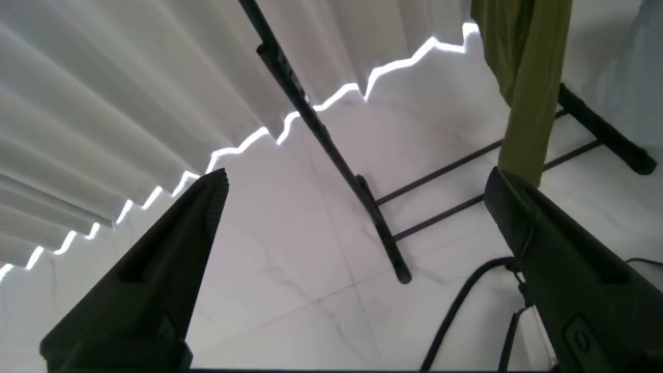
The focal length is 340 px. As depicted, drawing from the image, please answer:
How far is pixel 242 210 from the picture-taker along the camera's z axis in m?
1.369

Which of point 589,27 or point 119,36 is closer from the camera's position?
point 119,36

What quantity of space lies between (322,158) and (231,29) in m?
0.567

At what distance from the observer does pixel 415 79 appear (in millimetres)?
1375

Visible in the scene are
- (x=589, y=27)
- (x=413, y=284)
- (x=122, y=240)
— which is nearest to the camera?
(x=413, y=284)

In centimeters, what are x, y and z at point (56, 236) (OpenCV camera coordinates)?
(-129.5, 22.8, 157.6)

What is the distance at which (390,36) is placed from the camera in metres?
1.326

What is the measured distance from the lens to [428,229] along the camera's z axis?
107.7 cm

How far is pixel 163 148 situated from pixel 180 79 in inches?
13.23

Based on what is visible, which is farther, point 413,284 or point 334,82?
point 334,82

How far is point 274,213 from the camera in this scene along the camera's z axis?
131.0cm

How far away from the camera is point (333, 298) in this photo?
3.512ft

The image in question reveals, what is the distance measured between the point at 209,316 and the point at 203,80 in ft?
2.814

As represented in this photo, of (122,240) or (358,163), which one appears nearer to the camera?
(358,163)

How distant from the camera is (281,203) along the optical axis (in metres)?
1.322

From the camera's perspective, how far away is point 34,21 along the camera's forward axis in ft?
3.045

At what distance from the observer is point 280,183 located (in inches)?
53.86

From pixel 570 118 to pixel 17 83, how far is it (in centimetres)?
175.3

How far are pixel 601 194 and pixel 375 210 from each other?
0.645m

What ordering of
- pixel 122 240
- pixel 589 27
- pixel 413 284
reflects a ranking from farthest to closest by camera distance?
pixel 122 240 → pixel 589 27 → pixel 413 284

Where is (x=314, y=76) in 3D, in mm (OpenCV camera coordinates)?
(-61, -464, 1384)

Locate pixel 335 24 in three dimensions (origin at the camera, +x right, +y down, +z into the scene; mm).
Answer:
(21, -588, 1196)

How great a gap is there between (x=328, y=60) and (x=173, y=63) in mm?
578
